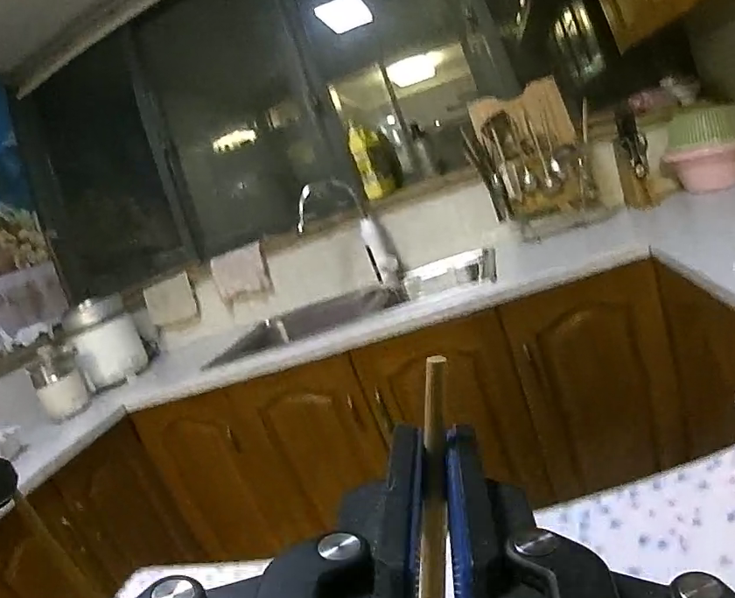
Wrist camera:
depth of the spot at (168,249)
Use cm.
Maybe 208.3 centimetres.

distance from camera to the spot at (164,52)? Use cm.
Estimated at 190.6 centimetres.

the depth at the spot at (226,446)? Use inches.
It's roughly 54.1 inches from the lens.

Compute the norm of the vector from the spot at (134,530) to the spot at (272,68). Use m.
roughly 1.584 metres

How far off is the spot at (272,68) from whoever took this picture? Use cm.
Estimated at 183.2 centimetres.

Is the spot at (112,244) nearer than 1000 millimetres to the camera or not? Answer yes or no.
no

